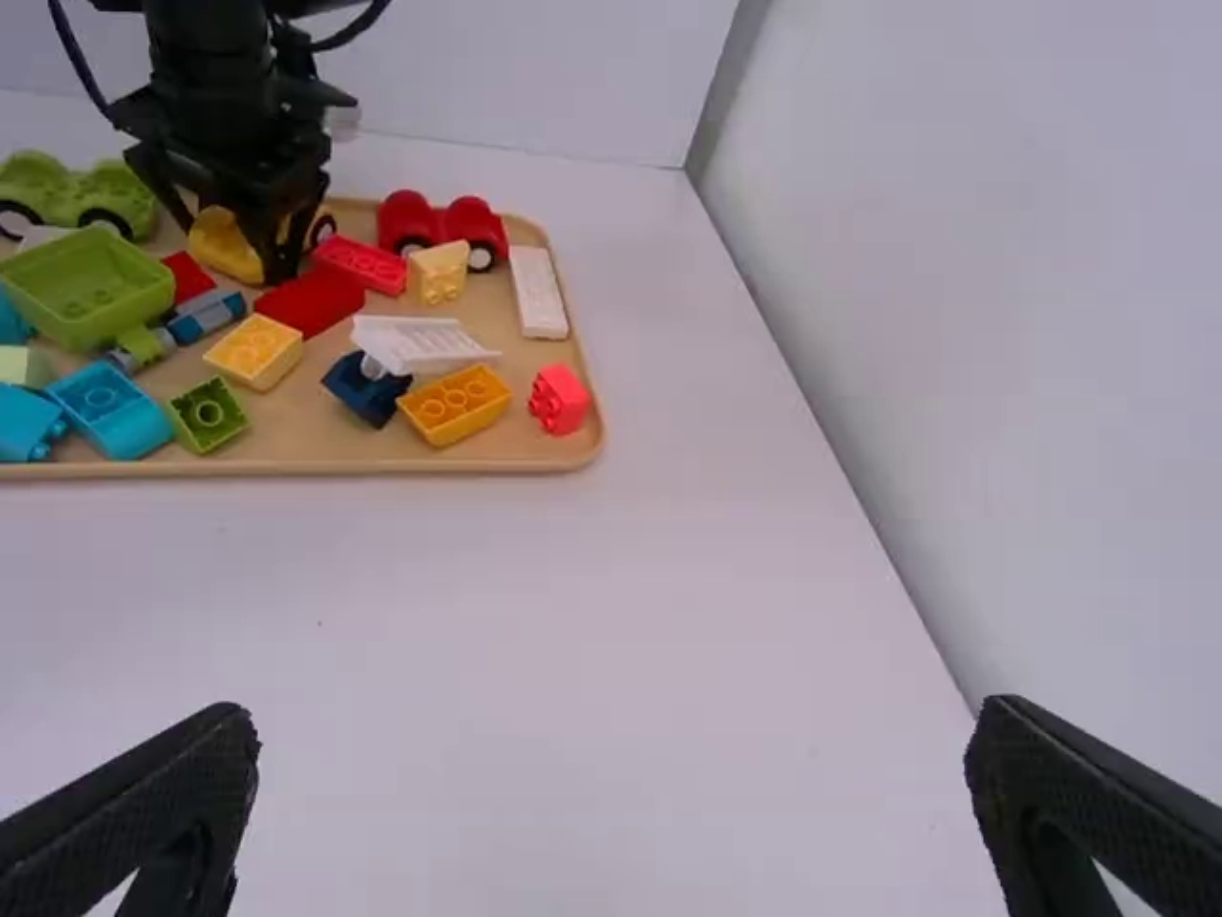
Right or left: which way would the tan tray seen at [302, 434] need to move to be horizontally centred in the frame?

right

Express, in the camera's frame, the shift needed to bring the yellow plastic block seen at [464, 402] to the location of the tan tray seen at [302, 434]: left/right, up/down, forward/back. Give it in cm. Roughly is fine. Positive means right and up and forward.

(-9, -2, -2)

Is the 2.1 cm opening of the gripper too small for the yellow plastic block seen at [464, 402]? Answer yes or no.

yes

